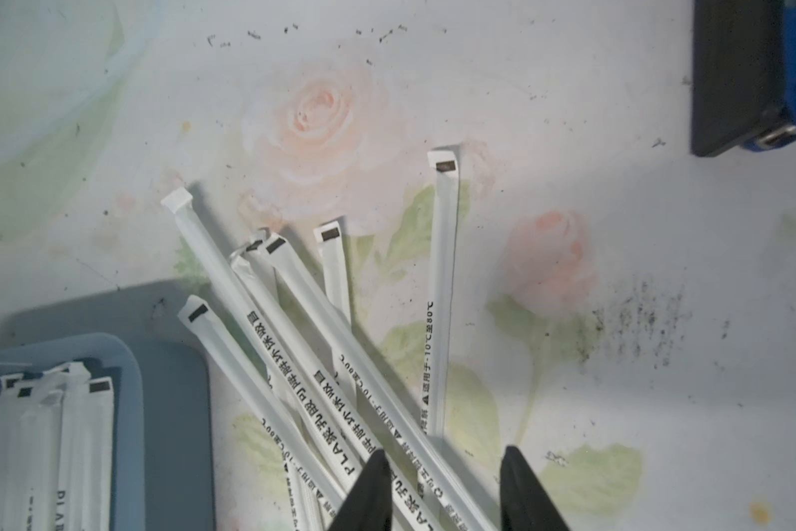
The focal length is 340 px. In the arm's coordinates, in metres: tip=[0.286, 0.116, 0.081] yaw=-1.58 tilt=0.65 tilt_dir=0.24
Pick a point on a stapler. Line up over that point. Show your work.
Stapler: at (776, 9)
Going straight down, the gripper lands at: (465, 405)
Error right in the picture ≈ 0.133 m
Error up in the picture ≈ 0.156 m
Picture right, in the arm's axes = (cos(yaw), sin(yaw)) = (cos(-1.58), sin(-1.58)) = (-0.009, -1.000)
Picture up, in the arm's axes = (-sin(yaw), cos(yaw)) = (1.000, -0.009)
Move = error right × picture right + error up × picture up = 0.133 × (-0.009, -1.000) + 0.156 × (1.000, -0.009) = (0.155, -0.134) m
Target = tip + move = (0.286, 0.116) + (0.155, -0.134) = (0.441, -0.018) m
Length of the move = √(0.155² + (-0.134)²) = 0.205 m
Lined up before moving (within 0.02 m)? 0.205 ≥ 0.02, so no
